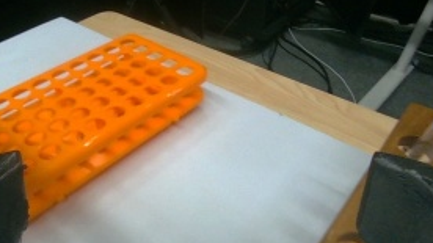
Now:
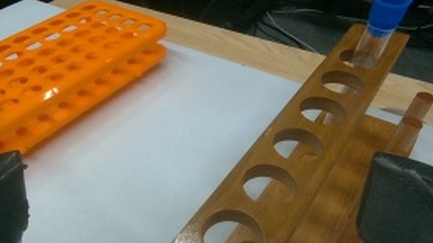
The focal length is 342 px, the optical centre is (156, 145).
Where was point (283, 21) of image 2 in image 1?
[304, 38]
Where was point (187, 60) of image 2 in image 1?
[223, 103]
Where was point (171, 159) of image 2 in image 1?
[209, 216]
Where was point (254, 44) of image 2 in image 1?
[290, 87]
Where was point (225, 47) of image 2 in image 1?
[260, 88]
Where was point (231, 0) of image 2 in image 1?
[254, 16]
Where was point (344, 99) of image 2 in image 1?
hidden
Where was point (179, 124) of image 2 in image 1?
[217, 177]
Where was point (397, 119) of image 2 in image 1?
out of view
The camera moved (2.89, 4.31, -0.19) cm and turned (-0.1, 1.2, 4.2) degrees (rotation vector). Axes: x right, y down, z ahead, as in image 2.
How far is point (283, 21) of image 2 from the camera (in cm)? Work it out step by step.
Match in image 1: (304, 38)
Lens distortion: small
Without the rotation = (304, 38) rotated by (0.1, -1.2, -4.2) degrees = (288, 28)
Shift in y = 28 - 21 = 7 px, too small to triangulate
Depth by eye ≈ 175.7 cm
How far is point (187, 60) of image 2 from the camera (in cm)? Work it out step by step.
Match in image 1: (223, 103)
Lens distortion: small
Without the rotation = (223, 103) rotated by (0.1, -1.2, -4.2) degrees = (212, 98)
Shift in y = 98 - 60 = 38 px
Pixels from centre = 98 - 145 = -47 px
Depth = (focal length · move down - pixels from centre · move ahead) / shift = (342 · 4.31 - (-47) · (-0.19)) / 38 = (1474.02 - 8.93) / 38 = 1465.09 / 38 = 38.6 cm
